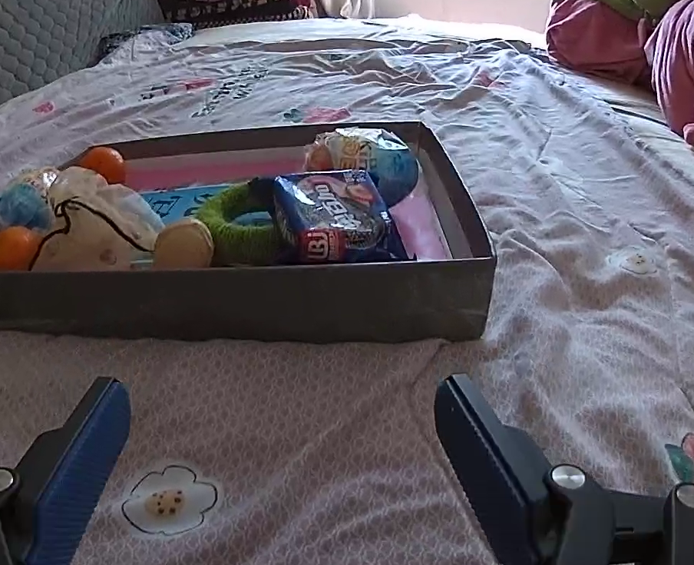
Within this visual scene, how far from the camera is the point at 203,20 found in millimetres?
1695

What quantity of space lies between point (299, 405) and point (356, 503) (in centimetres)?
4.6

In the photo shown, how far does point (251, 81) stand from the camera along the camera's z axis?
62.9 centimetres

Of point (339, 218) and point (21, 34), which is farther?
point (21, 34)

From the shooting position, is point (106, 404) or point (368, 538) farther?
point (368, 538)

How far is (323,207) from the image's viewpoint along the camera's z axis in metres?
0.214

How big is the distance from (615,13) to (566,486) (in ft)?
3.244

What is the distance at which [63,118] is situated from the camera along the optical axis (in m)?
0.528

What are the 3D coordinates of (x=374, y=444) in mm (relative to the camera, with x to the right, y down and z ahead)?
(10, 55, 155)

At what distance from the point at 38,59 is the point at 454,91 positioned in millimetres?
1026

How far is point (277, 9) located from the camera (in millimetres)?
1732

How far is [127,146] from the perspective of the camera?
37.7 cm

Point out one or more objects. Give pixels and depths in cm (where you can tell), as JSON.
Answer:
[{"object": "green ring", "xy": [245, 222]}, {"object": "shallow grey box", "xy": [214, 307], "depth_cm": 19.1}, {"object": "cream drawstring pouch", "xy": [95, 226], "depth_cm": 20.5}, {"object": "pink strawberry-print bedsheet", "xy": [598, 334], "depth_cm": 19.9}, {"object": "blue snack packet", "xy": [337, 218], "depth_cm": 21.0}]

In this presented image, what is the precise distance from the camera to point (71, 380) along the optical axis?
175 mm

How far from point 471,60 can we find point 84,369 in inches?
32.06

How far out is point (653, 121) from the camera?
0.553 meters

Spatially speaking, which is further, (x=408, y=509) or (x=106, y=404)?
(x=408, y=509)

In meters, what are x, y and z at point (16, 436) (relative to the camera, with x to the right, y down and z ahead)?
(-0.131, 0.066, 0.150)
